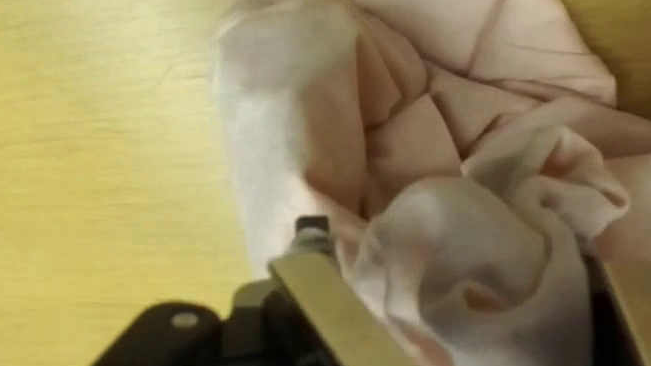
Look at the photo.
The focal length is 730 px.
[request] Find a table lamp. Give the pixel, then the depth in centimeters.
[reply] I can't find the table lamp in this picture.
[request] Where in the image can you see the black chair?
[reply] I don't see the black chair anywhere in the frame.
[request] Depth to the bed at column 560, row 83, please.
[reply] I don't see the bed anywhere in the frame.
[request] Estimate the distance from the camera to the peach shirt at column 481, row 36.
[reply] Looks like 26.8 cm.
[request] Find the real distance, not the image one, between point column 415, row 158 and point column 189, row 48.
[reply] approx 12.1 cm
